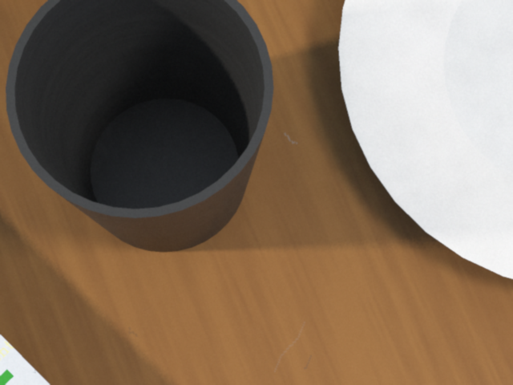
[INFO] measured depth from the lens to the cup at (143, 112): 30 in
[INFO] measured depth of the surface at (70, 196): 25 in
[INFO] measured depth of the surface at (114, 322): 29 in
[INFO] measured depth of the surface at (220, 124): 30 in
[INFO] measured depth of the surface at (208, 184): 29 in
